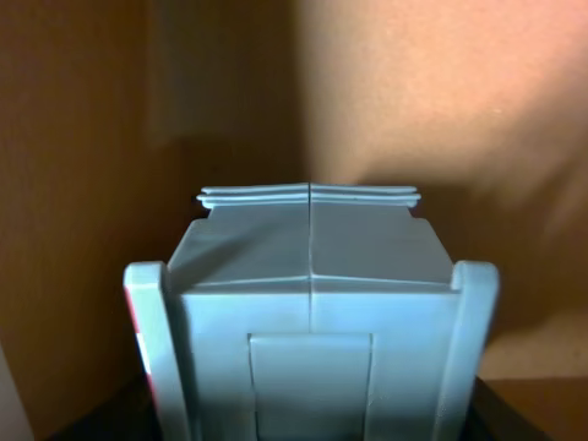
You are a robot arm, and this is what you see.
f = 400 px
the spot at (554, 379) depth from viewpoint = 159 mm.
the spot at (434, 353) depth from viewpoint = 60 mm.
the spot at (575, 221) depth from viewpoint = 140 mm.
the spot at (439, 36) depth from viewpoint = 126 mm.
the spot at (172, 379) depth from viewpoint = 62 mm.
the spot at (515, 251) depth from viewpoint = 145 mm.
